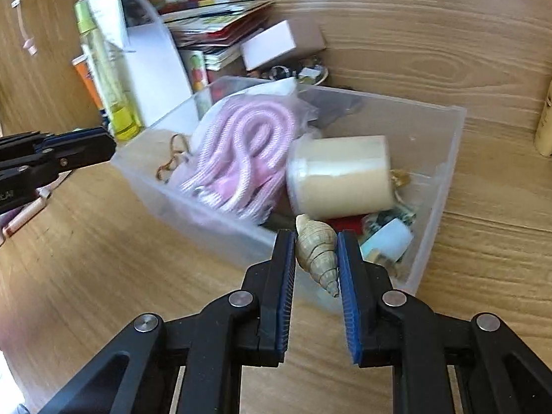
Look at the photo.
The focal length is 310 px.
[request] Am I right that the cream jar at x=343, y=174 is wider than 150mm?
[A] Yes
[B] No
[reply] B
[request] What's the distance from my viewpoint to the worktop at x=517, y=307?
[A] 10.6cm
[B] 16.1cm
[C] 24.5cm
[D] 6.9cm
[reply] B
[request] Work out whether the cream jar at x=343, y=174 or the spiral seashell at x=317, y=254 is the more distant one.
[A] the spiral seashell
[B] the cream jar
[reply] B
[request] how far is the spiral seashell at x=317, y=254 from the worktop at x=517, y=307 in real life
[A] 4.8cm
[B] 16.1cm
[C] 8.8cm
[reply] B
